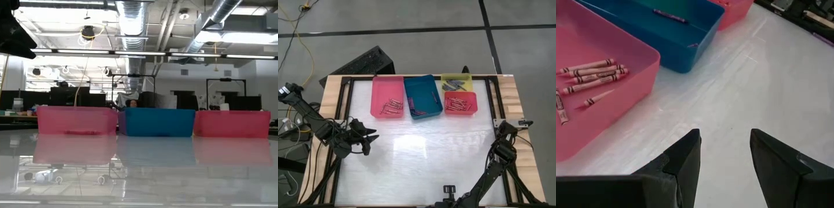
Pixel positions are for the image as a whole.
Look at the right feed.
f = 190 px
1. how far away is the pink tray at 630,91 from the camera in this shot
About 0.245 meters
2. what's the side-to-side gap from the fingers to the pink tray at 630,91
Left 0.112 meters
